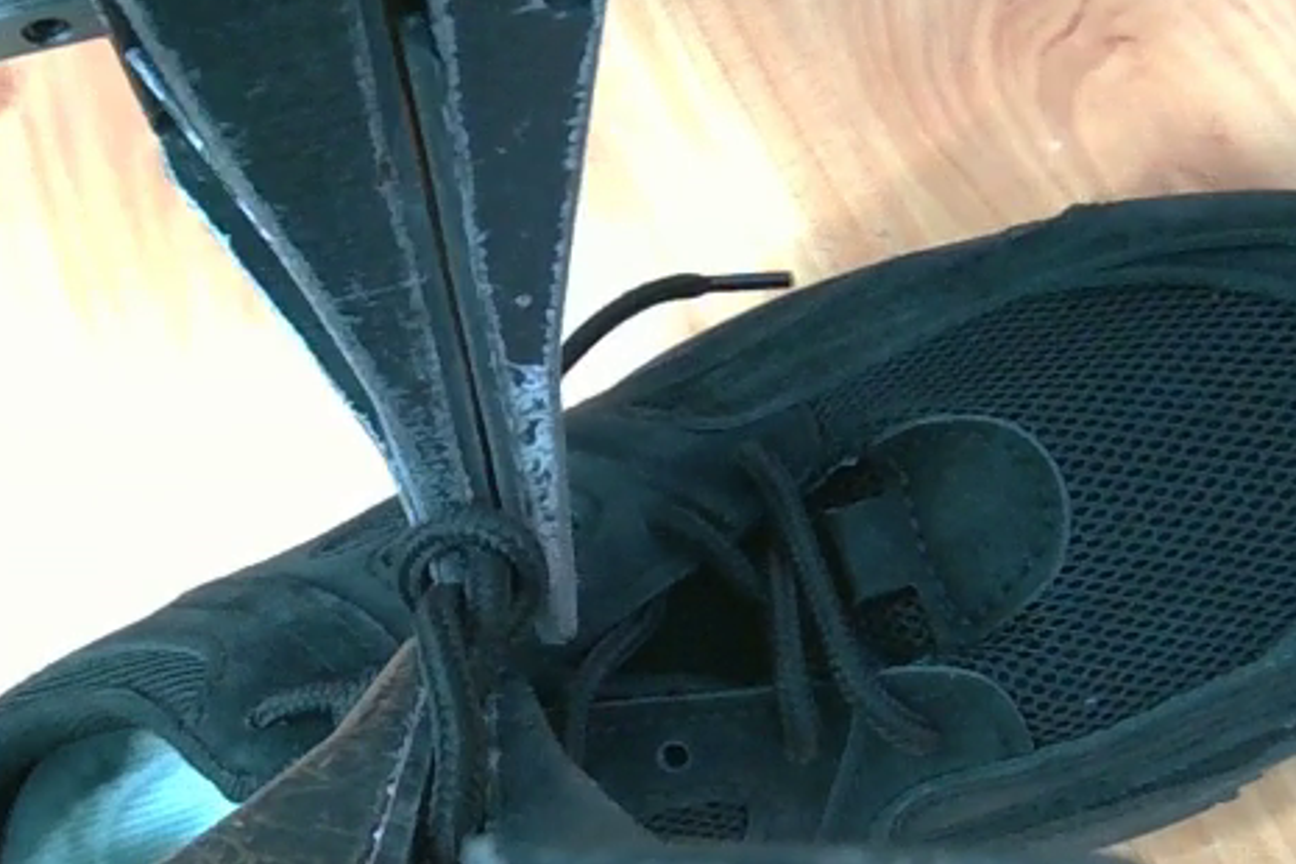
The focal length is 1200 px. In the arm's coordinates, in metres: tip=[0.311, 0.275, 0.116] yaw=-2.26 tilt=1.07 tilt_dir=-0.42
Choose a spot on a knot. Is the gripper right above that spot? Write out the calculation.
Knot: at (475, 536)
Going straight down, the gripper lands at: (705, 676)
Error right in the picture ≈ 0.014 m, ignoring height (the point only appears left of the landing spot because of the viewpoint)
Error up in the picture ≈ 0.013 m
Picture right, in the arm's axes = (cos(yaw), sin(yaw)) = (cos(-2.26), sin(-2.26)) = (-0.636, -0.772)
Picture up, in the arm's axes = (-sin(yaw), cos(yaw)) = (0.772, -0.636)
Move = error right × picture right + error up × picture up = 0.014 × (-0.636, -0.772) + 0.013 × (0.772, -0.636) = (0.001, -0.019) m
Target = tip + move = (0.311, 0.275) + (0.001, -0.019) = (0.312, 0.256) m
Length of the move = √(0.001² + (-0.019)²) = 0.019 m
Lined up (within 0.02 m)? 0.019 < 0.02, so yes
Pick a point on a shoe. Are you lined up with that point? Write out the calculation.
Shoe: at (1074, 508)
Going straight down, the gripper lands at: (705, 676)
Error right in the picture ≈ 0.070 m
Error up in the picture ≈ 0.019 m
Picture right, in the arm's axes = (cos(yaw), sin(yaw)) = (cos(-2.26), sin(-2.26)) = (-0.636, -0.772)
Picture up, in the arm's axes = (-sin(yaw), cos(yaw)) = (0.772, -0.636)
Move = error right × picture right + error up × picture up = 0.070 × (-0.636, -0.772) + 0.019 × (0.772, -0.636) = (-0.030, -0.066) m
Target = tip + move = (0.311, 0.275) + (-0.030, -0.066) = (0.281, 0.209) m
Length of the move = √((-0.030)² + (-0.066)²) = 0.072 m
Lined up (within 0.02 m)? 0.072 ≥ 0.02, so no
